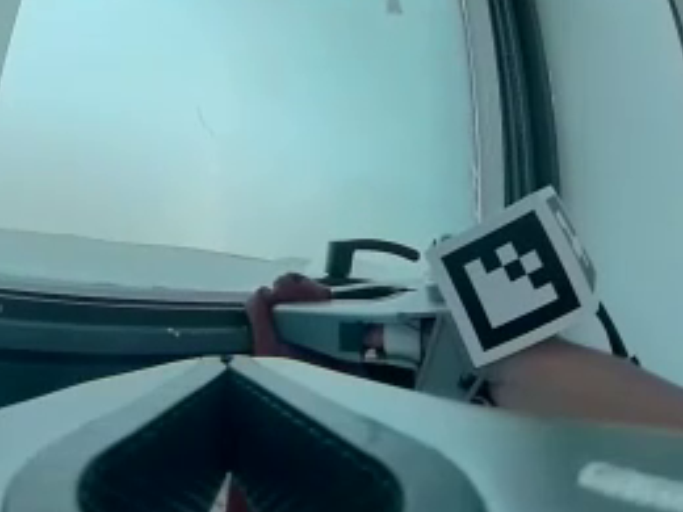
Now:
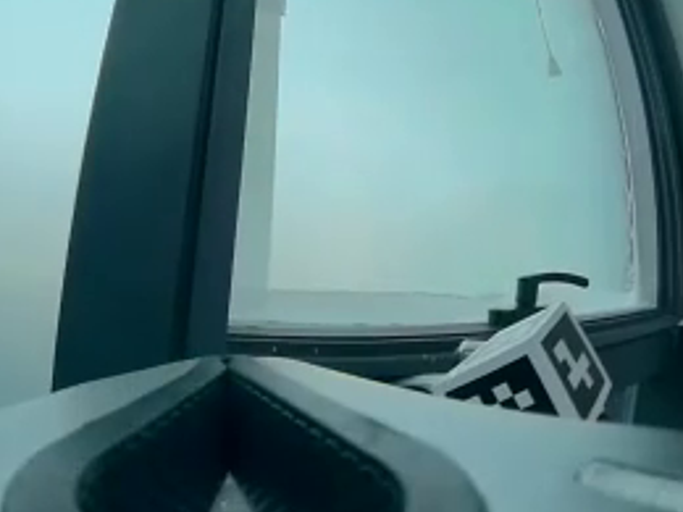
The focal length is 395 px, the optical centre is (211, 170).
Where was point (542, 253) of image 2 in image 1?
[364, 218]
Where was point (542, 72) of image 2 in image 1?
[388, 25]
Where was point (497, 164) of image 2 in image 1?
[318, 109]
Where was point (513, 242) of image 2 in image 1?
[332, 203]
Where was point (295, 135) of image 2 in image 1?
[43, 33]
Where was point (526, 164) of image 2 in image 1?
[355, 116]
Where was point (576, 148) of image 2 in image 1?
[419, 112]
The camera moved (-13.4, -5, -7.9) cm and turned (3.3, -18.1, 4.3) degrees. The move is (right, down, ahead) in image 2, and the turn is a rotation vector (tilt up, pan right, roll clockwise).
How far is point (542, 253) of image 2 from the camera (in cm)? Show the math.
In image 1: (364, 218)
Lens distortion: too large to triangulate
Depth by eye ≈ 45.4 cm
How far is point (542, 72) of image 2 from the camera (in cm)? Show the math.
In image 1: (388, 25)
Lens distortion: too large to triangulate
Depth by eye ≈ 51.8 cm
